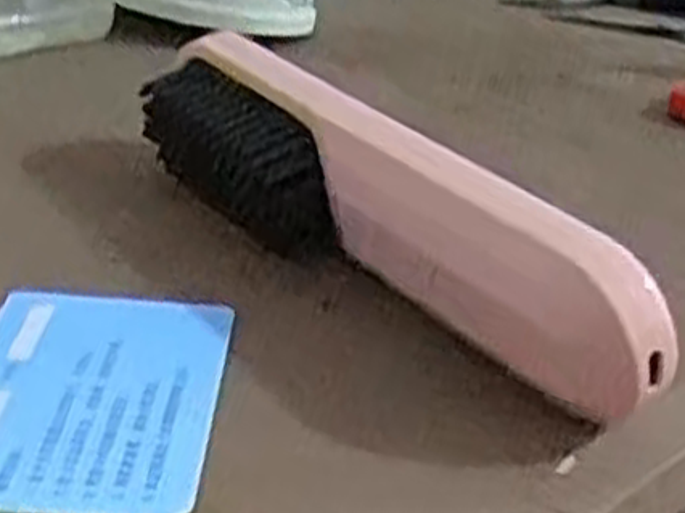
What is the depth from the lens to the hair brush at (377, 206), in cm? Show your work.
Opposite edges: (143, 84), (675, 375)
Actual size across the line of sight ≈ 15.4 cm
Size in pixels = sqrt((675 - 143)^2 + (375 - 84)^2) = 606 px
Focal length ≈ 1190 px
Distance = focal length * actual size / size in pixels = 1190 * 15.4 / 606 = 30.2 cm
